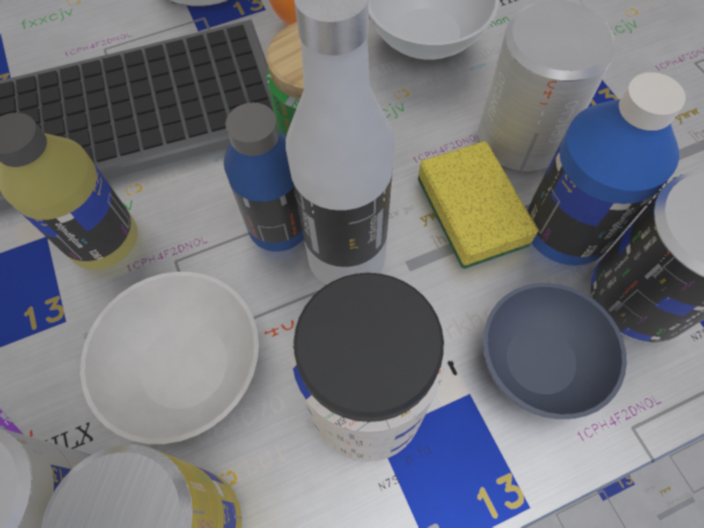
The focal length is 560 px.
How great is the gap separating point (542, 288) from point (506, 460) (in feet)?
0.383

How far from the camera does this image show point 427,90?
1.650ft

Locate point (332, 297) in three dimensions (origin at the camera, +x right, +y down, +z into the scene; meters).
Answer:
(-0.009, 0.015, 0.262)

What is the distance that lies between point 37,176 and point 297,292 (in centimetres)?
18.6

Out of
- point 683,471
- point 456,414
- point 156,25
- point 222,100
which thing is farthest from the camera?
point 683,471

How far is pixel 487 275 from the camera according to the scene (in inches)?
16.66

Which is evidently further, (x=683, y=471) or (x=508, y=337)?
(x=683, y=471)

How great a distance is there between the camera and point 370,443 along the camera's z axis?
287mm

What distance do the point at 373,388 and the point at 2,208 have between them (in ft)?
1.229

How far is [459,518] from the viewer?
0.351 metres

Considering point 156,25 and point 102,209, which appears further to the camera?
point 156,25

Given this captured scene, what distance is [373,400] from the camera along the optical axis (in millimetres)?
241

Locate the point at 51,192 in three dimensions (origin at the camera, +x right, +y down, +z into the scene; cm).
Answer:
(-18.6, -4.4, 34.8)

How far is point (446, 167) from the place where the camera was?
1.430 ft

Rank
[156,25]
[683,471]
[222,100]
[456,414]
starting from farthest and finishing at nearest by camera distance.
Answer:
[683,471] → [156,25] → [222,100] → [456,414]

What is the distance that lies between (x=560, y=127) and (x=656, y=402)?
20.3cm

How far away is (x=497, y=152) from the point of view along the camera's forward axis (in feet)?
1.487

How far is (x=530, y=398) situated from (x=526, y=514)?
0.235 feet

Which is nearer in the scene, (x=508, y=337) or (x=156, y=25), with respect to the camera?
(x=508, y=337)

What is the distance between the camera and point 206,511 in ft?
0.887

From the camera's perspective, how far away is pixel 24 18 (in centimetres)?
55.2

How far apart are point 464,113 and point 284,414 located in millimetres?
296

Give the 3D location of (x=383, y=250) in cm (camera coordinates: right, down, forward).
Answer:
(2.2, -1.0, 39.8)
